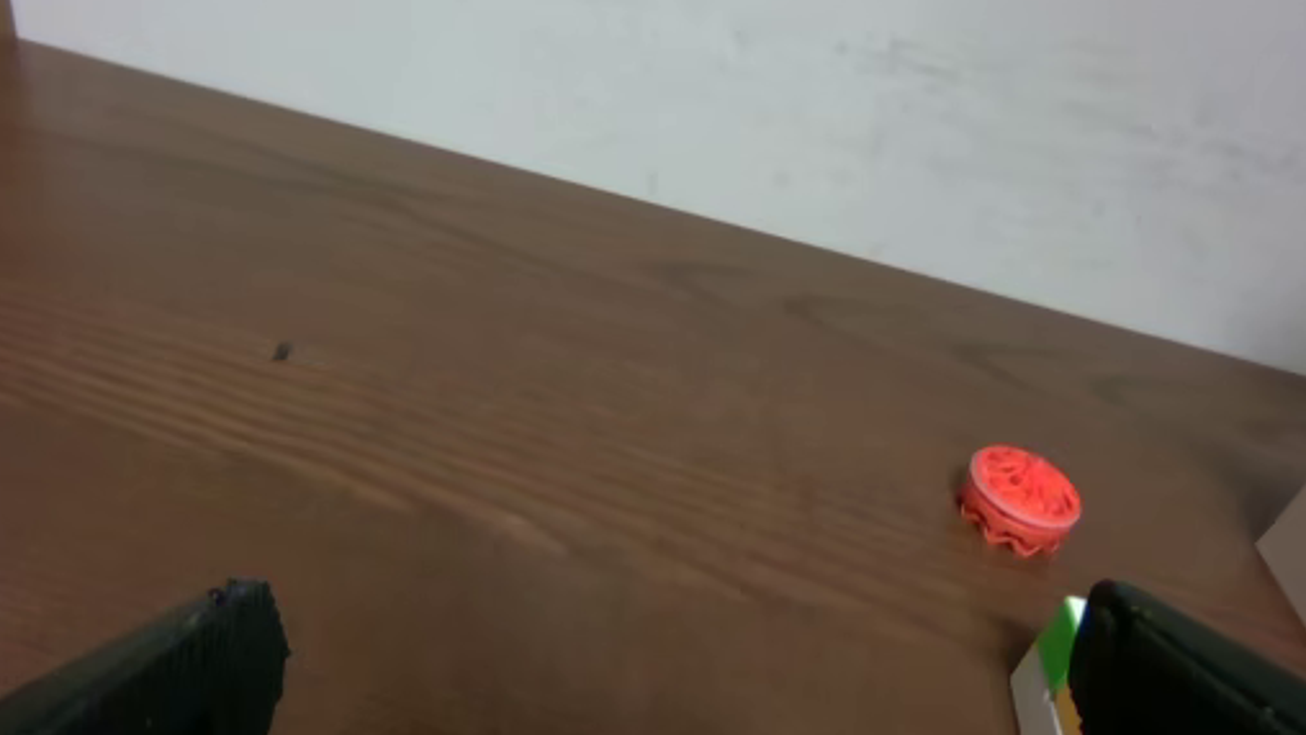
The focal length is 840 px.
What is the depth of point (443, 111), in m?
0.598
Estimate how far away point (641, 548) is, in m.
0.334
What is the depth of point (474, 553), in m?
0.313
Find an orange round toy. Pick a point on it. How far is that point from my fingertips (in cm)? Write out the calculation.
Where the fingertips would meet: at (656, 626), depth ≈ 9.5 cm
Orange round toy: at (1021, 499), depth ≈ 37.5 cm
Forward = object depth - fingertip depth = 37.5 - 9.5 = 28.0 cm
Right of the fingertips ≈ 16.2 cm
Down from the fingertips ≈ 4.2 cm
Distance = √(forward² + right² + down²) = √(28.0² + 16.2² + 4.2²) = 32.6 cm
